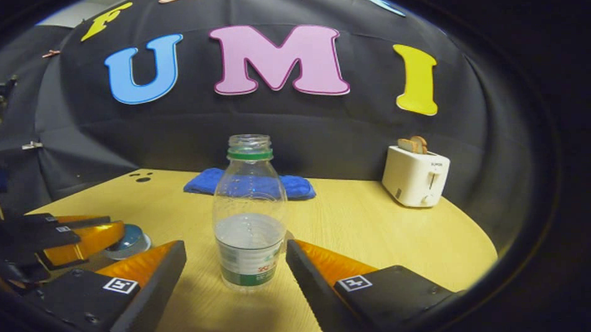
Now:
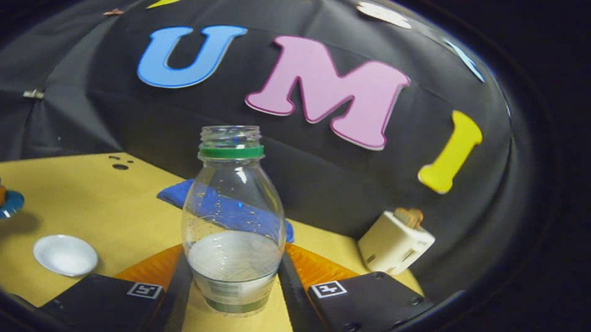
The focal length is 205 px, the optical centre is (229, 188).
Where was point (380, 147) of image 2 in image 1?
[346, 91]
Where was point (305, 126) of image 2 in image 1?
[273, 94]
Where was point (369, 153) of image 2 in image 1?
[341, 99]
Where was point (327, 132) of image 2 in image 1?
[295, 93]
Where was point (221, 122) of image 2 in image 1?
[202, 120]
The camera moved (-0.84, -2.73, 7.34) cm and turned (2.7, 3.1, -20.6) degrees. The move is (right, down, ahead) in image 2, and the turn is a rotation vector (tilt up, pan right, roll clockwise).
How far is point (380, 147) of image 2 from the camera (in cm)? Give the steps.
Same point in image 1: (346, 91)
Lens distortion: too large to triangulate
Depth ~ 43.7 cm
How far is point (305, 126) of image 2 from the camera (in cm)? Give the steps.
Same point in image 1: (273, 94)
Lens distortion: too large to triangulate
Depth ~ 49.5 cm
